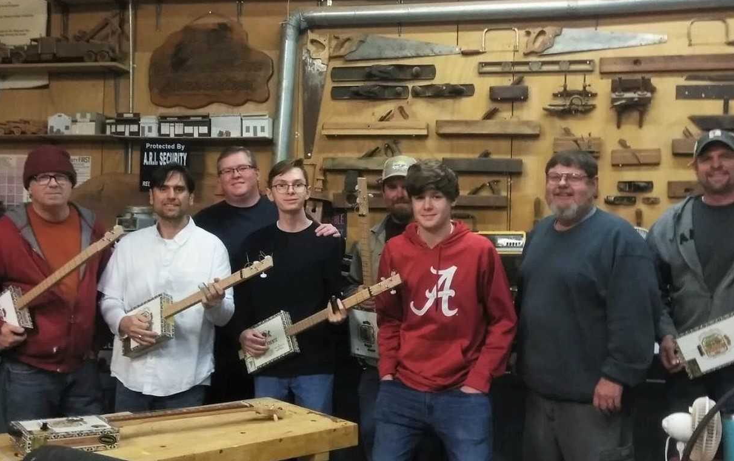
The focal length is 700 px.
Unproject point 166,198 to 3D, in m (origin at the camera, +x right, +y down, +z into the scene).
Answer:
(-0.78, -0.12, 2.72)

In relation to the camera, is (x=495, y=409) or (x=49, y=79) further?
(x=49, y=79)

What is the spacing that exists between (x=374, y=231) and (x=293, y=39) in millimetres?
2009

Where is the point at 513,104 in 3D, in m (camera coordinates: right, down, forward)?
(0.90, -0.78, 4.28)

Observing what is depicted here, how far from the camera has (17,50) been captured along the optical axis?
4783mm

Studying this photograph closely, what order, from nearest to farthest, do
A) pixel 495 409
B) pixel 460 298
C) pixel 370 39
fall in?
pixel 460 298 → pixel 495 409 → pixel 370 39

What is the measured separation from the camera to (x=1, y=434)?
6.79 feet

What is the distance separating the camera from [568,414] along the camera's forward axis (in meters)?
2.37

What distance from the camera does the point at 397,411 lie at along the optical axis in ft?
7.83

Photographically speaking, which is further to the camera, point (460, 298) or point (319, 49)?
point (319, 49)

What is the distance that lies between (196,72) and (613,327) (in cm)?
344

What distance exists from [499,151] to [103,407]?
267 cm

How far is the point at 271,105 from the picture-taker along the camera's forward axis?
4623mm

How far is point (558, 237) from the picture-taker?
2.47 meters

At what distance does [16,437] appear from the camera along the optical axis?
1.94m

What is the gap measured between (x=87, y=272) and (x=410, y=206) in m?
1.33

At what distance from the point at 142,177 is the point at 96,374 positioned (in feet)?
6.68

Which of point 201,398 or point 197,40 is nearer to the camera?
point 201,398

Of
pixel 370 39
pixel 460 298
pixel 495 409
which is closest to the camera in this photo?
pixel 460 298

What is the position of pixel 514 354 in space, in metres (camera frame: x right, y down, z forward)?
(0.56, 0.47, 2.65)

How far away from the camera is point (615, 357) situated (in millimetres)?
2292

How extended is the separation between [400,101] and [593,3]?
1274mm

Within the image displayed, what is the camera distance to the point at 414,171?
2411 millimetres
